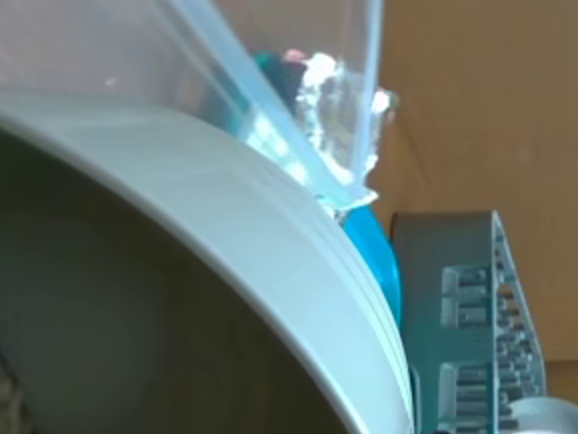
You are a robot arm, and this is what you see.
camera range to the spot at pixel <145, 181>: 2.8 in
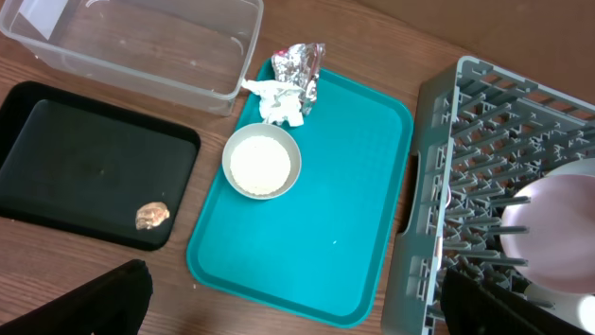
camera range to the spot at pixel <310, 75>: 20.5 in
